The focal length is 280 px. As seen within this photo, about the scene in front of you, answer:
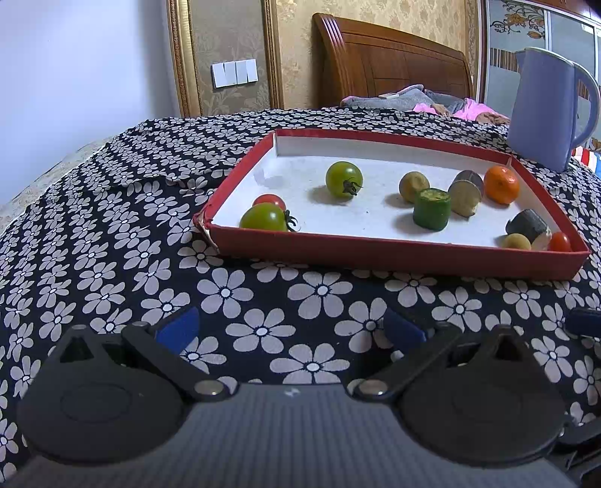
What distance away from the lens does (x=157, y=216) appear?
0.25m

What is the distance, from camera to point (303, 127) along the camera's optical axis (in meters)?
0.46

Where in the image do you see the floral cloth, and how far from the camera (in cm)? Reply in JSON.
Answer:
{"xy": [94, 233], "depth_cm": 24.1}

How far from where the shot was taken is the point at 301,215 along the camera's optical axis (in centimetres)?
23.7

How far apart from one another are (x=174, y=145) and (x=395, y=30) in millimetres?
1488

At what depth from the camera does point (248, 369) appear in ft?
0.41

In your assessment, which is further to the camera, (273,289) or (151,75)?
(151,75)

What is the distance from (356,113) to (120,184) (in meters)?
0.47

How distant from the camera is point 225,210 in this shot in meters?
0.22

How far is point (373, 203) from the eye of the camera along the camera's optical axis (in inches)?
9.76

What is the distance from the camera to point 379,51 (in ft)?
3.73

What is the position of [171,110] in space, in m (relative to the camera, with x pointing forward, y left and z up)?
(0.857, 0.429, 0.456)

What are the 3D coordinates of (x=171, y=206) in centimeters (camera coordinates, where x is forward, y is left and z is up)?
(27.0, 12.5, 3.4)

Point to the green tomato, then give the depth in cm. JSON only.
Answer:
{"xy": [264, 218], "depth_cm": 18.8}

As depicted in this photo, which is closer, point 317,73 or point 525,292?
point 525,292

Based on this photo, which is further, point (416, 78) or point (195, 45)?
point (416, 78)

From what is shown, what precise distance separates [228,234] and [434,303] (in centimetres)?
14.1

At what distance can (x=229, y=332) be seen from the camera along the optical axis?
0.15m

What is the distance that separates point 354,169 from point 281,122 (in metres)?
0.31
